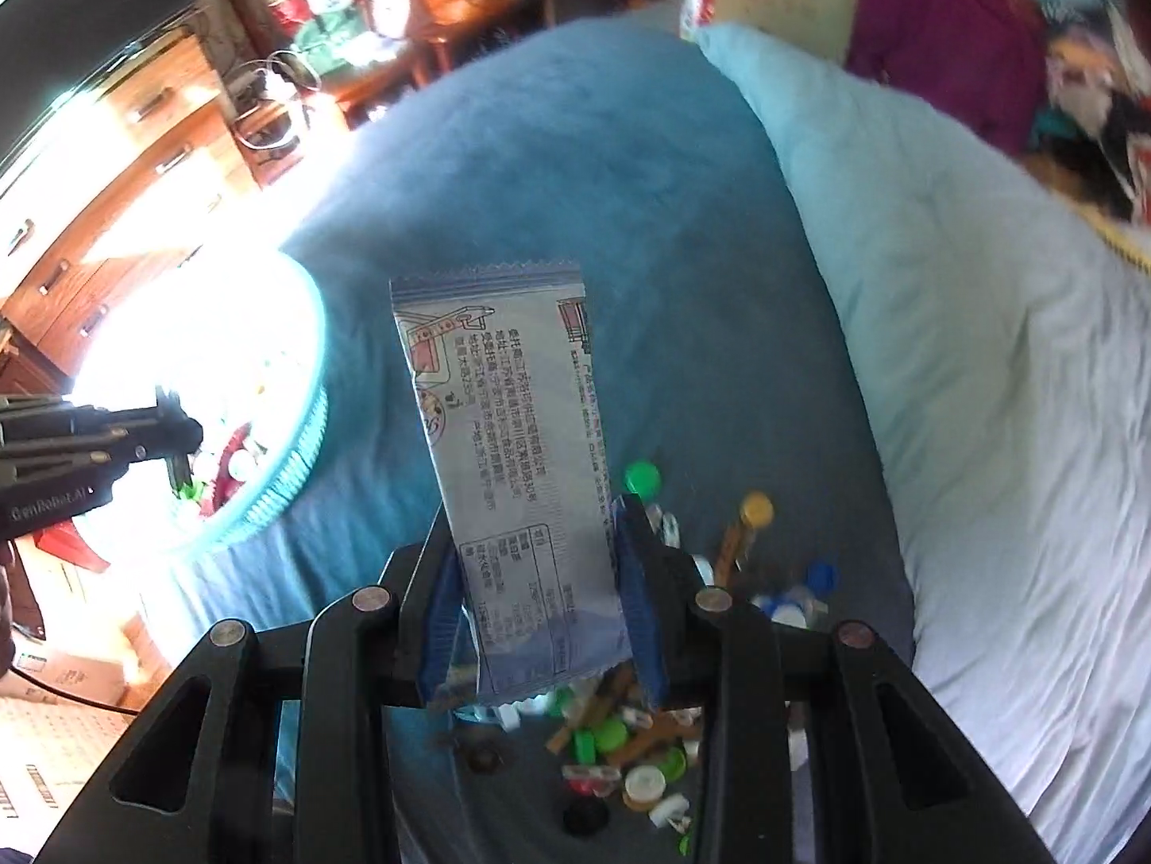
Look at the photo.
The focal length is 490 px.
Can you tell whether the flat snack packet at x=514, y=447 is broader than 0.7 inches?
Yes.
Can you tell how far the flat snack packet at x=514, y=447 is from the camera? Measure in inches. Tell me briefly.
Close to 3.9 inches.
